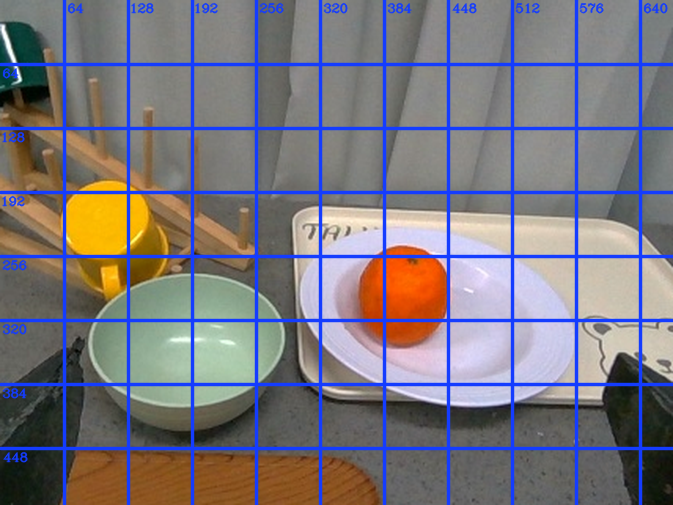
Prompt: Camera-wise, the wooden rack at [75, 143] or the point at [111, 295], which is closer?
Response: The point at [111, 295]

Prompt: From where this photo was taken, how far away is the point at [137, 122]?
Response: 0.665 metres

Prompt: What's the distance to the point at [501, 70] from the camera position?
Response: 0.666 metres

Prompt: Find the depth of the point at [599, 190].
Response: 0.751 metres

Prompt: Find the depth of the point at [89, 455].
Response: 0.391 metres

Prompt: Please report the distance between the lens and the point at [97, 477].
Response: 0.379 metres

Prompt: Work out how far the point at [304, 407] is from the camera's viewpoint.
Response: 0.465 metres

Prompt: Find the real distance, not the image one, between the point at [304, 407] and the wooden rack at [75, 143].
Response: 0.361 metres

